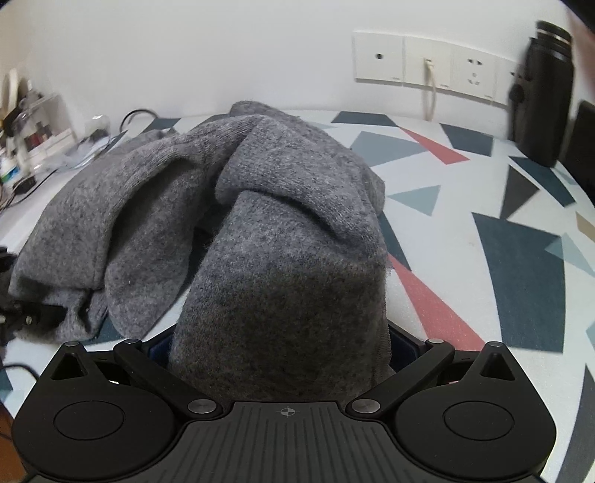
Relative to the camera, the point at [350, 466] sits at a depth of 4 cm.
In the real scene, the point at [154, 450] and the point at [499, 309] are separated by 21 cm, point to point.
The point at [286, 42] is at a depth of 40 cm.
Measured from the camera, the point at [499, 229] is 20 cm away.
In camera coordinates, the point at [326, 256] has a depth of 10 cm.
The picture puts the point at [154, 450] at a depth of 4 cm.
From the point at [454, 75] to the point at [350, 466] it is 54 cm.
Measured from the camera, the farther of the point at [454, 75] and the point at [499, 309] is the point at [454, 75].
